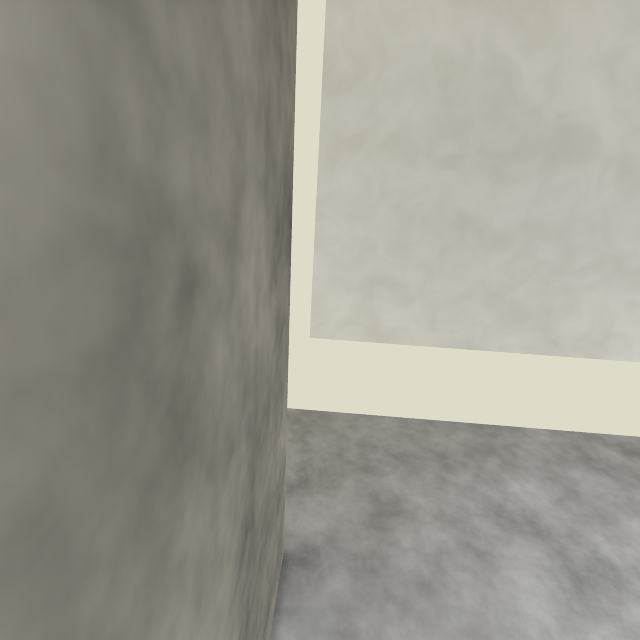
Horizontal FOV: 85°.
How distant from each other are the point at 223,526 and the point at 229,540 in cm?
6.0

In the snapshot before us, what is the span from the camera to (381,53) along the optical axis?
2.640 metres

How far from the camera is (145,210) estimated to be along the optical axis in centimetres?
23.6

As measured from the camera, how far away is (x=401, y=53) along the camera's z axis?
263.3 centimetres

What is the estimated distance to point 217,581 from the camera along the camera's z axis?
1.578 ft

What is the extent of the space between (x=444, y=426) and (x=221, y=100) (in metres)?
2.336

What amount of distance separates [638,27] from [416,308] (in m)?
2.540

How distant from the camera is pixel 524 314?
329.6 centimetres

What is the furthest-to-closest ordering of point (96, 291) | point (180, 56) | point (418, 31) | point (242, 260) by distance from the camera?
point (418, 31) > point (242, 260) > point (180, 56) > point (96, 291)

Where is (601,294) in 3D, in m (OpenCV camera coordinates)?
(2.565, -0.232, 3.188)

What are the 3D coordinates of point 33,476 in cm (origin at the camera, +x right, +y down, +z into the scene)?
(-13.1, 7.2, 16.0)

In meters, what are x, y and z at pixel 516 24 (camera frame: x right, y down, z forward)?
(1.422, -2.138, 2.532)

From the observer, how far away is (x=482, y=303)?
328.2 cm

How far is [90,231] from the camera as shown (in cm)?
18.5

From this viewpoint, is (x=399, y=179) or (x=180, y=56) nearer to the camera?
(x=180, y=56)

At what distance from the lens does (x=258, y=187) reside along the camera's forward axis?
553 mm

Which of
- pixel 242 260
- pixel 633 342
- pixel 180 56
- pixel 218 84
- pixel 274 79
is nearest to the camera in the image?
pixel 180 56

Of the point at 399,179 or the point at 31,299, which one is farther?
the point at 399,179

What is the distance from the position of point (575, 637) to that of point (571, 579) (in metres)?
0.232

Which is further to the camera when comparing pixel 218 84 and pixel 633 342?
pixel 633 342

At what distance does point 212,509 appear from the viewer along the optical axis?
1.425 feet

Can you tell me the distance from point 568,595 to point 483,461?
0.706 meters

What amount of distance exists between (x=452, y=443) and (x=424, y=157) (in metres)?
2.215
